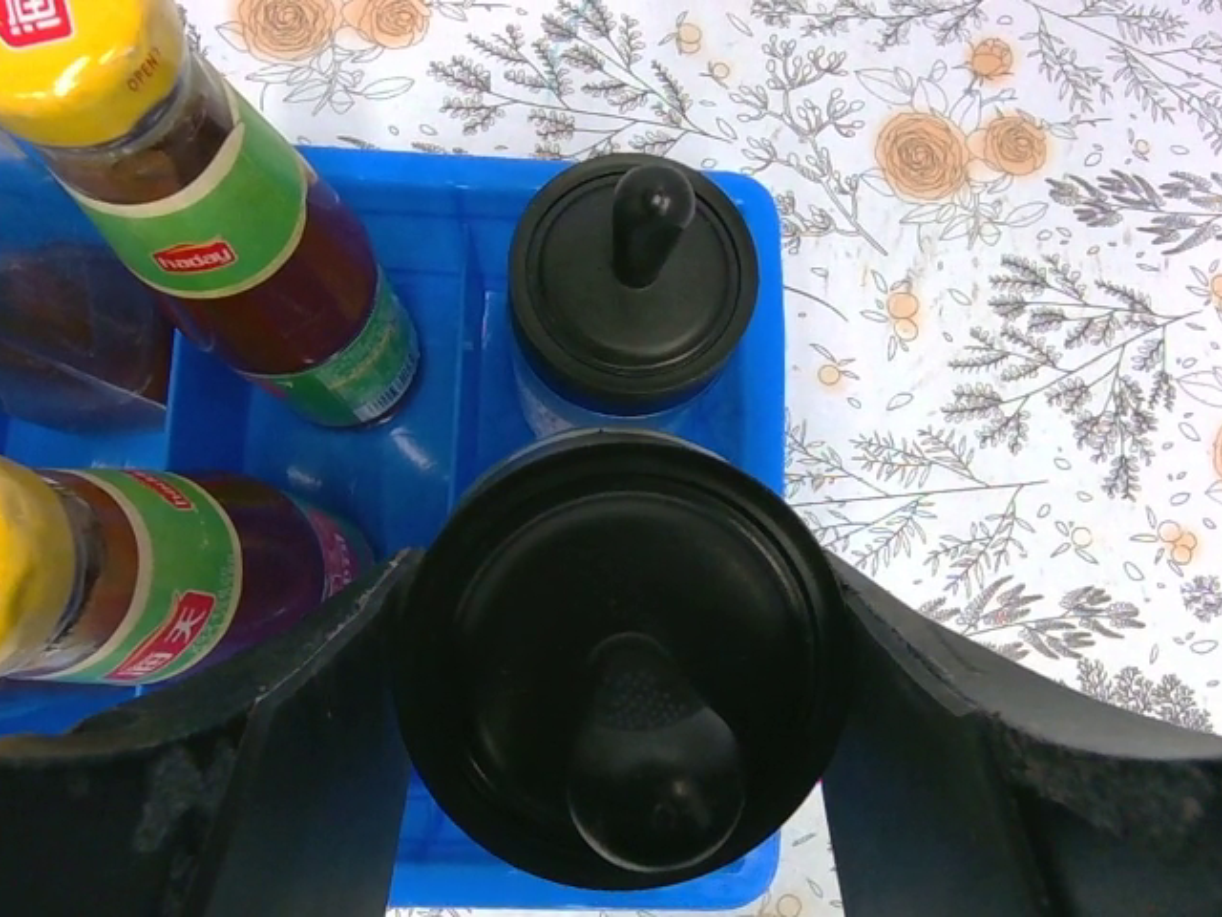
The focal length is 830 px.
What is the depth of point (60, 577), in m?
0.112
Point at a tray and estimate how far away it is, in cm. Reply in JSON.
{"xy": [390, 472], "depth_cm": 29.6}
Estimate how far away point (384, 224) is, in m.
0.252
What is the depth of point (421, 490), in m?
0.296
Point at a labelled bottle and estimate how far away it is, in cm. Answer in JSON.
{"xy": [216, 214], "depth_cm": 15.2}
